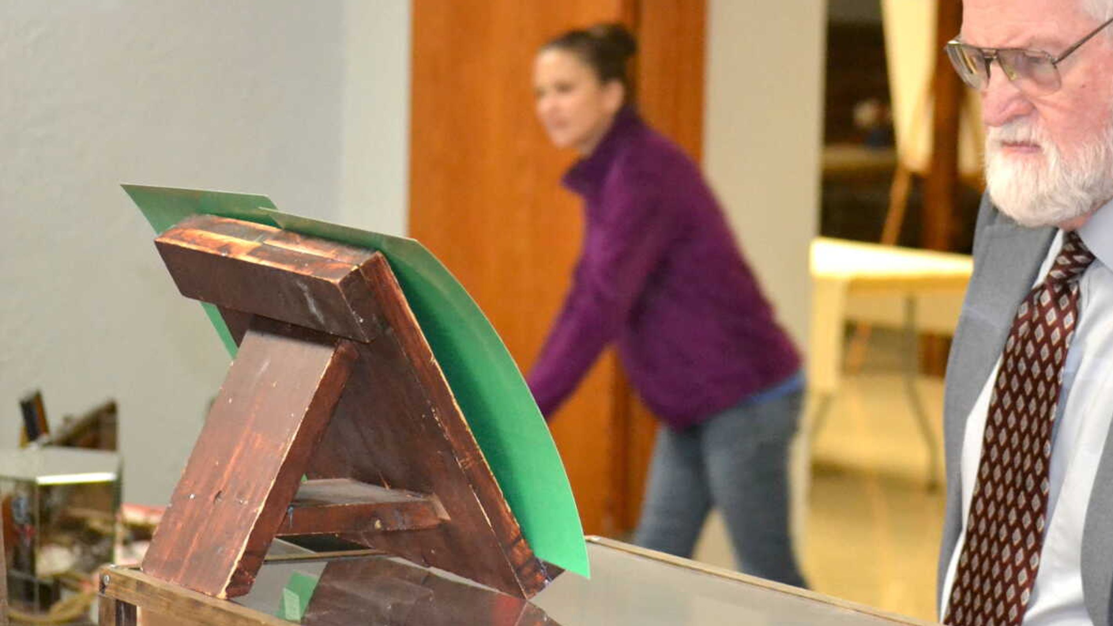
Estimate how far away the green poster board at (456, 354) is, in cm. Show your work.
Endpoints: (124, 185), (588, 576)
Real size ≈ 38.5 cm
Apparent size = √((588 − 124)² + (576 − 185)²) = 607 px
Focal length ≈ 5140 px
Distance from the camera = focal length × real size / apparent size = 5140 × 38.5 / 607 = 326.0 cm
